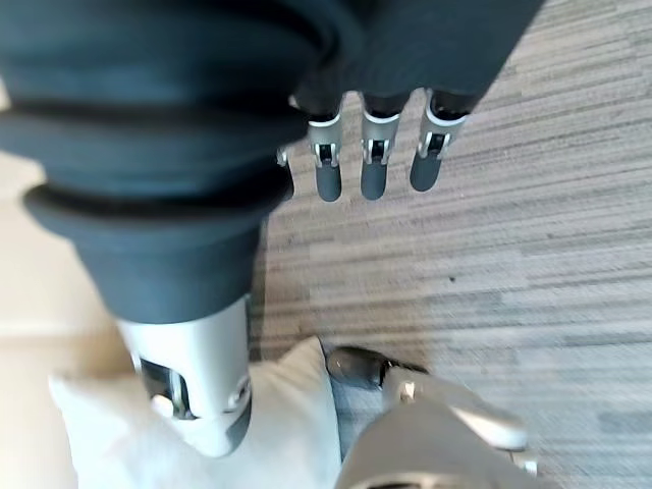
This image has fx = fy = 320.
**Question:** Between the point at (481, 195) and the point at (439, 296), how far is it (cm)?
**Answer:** 21.4

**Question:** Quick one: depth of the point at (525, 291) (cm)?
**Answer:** 56.4

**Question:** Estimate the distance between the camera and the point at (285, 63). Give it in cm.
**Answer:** 5.2

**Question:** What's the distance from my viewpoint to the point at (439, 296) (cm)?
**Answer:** 59.9

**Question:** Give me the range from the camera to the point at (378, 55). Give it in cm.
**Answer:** 6.9

